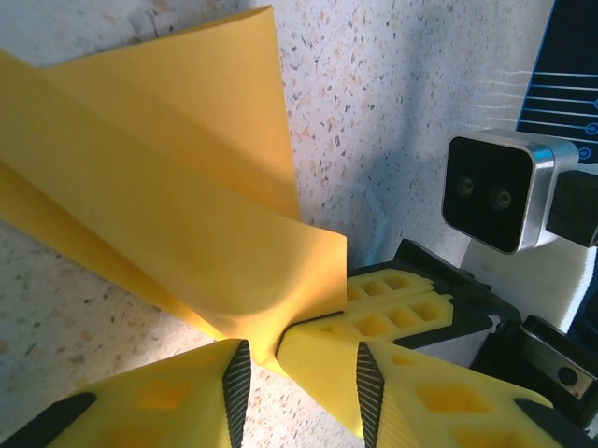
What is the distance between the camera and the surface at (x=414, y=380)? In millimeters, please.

around 69 mm

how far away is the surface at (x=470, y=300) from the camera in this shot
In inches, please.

around 5.4 in

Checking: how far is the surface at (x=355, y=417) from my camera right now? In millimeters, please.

around 115 mm

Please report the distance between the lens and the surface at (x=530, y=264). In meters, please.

around 0.147 m

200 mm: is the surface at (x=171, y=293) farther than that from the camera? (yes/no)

no

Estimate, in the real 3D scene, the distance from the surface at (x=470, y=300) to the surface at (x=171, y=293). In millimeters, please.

around 108 mm

